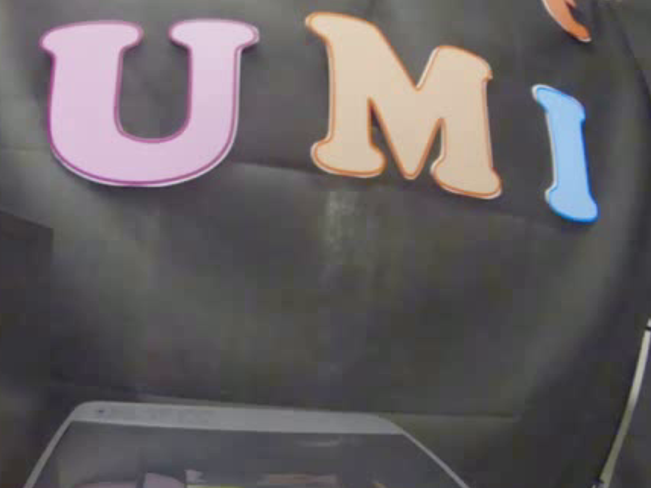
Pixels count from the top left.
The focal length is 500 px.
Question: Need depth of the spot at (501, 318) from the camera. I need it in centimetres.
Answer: The camera is 62.9 cm from the spot at (501, 318).

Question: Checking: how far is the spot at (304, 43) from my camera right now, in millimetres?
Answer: That's 576 mm.

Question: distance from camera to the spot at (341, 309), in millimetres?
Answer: Roughly 562 mm.

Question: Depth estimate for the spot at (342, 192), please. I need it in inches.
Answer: Somewhere near 22.5 in.

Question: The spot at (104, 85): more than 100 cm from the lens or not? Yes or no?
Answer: no

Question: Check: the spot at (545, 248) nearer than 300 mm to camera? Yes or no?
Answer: no

